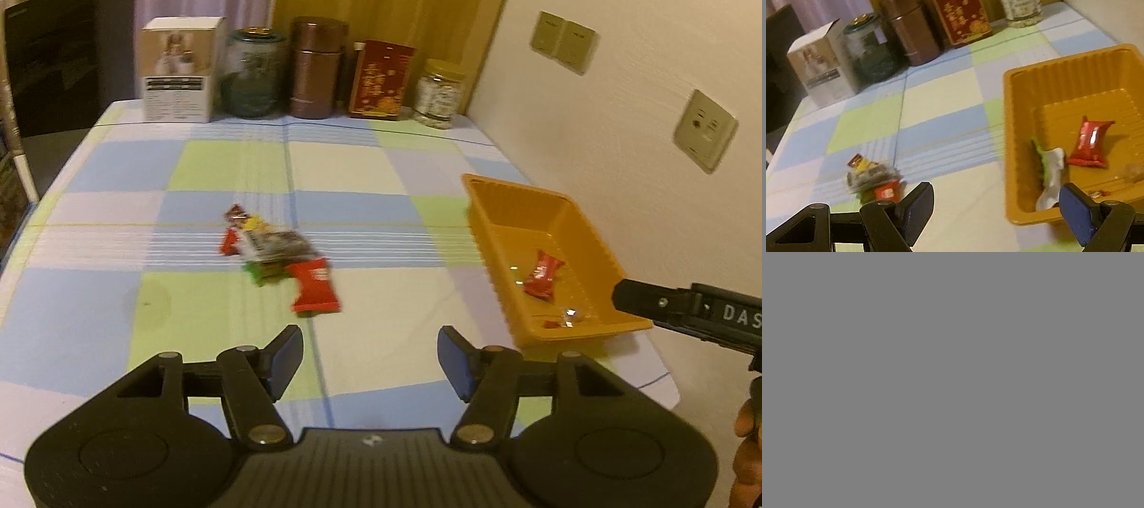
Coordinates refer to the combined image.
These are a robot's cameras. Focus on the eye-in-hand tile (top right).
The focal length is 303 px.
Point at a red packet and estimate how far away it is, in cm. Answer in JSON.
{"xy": [1090, 144], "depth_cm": 36.1}
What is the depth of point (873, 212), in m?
0.086
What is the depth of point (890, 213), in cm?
9.3
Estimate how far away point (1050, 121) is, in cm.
45.6
